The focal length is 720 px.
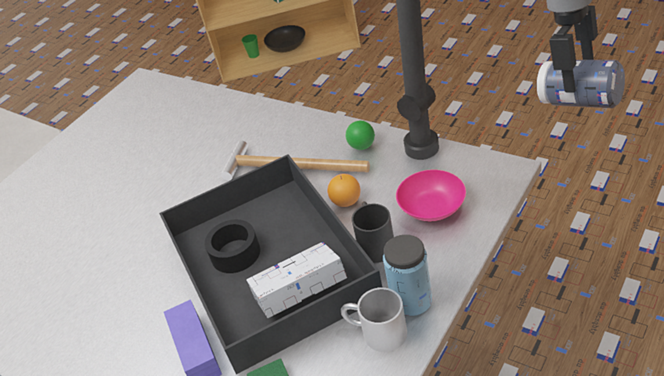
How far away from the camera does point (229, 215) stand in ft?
5.10

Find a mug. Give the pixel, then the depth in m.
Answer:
(380,312), 1.280 m

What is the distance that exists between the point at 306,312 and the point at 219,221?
385 mm

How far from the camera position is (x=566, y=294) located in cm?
210.4

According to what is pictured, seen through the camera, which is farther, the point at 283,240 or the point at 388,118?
the point at 388,118

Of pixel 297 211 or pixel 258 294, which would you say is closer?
pixel 258 294

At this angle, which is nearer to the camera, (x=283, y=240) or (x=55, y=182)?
(x=283, y=240)

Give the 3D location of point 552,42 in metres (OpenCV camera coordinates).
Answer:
(0.355, -0.234, 1.161)

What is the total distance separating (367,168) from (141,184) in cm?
53.9

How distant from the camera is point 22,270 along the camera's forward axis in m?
1.55

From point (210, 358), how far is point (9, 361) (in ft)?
1.41

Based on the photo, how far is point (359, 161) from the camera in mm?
1575

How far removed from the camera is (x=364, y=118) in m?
2.88

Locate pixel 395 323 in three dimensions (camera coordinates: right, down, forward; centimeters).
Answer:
(10.6, 22.4, 119.6)

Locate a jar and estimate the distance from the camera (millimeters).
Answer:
[409,272], 1198 millimeters

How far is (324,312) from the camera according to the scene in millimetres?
1272

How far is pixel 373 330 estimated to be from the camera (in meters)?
1.20

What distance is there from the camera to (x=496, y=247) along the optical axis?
1.39 metres

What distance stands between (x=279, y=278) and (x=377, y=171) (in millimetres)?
385

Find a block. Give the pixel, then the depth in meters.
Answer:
[191, 341], 1.262 meters
